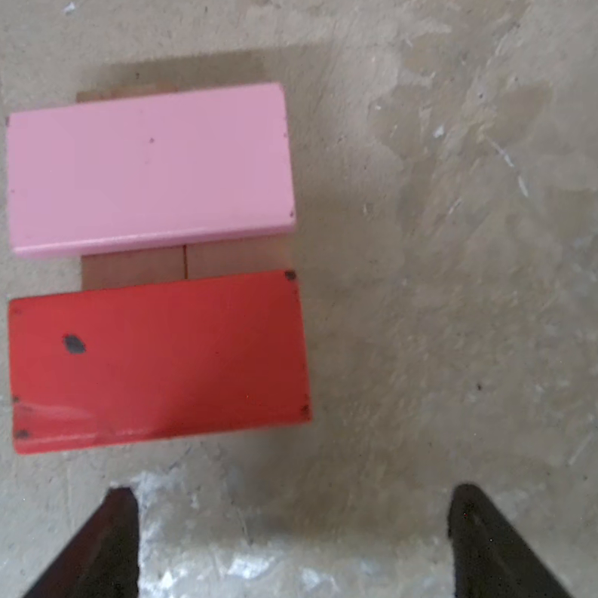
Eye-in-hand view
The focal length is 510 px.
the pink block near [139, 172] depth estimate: 10.6 centimeters
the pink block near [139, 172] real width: 3.0 centimeters
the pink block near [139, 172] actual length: 5.9 centimeters
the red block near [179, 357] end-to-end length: 5.9 centimeters
